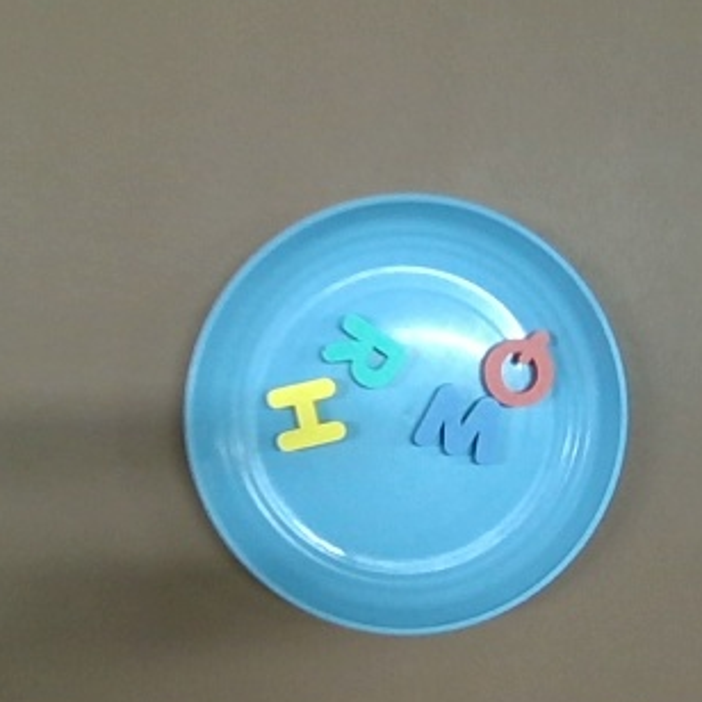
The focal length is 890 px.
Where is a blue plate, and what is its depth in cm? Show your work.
Pixel: (406, 470)
Edges: (185, 413), (625, 413)
Size in the image = 625 - 185 = 440 px
Physical size: about 19.8 cm
Distance = focal length * physical size / size in the image = 890 * 19.8 / 440 = 40.0 cm
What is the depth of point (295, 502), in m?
0.414
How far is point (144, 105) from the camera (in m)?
0.408
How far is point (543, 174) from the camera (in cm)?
41.9
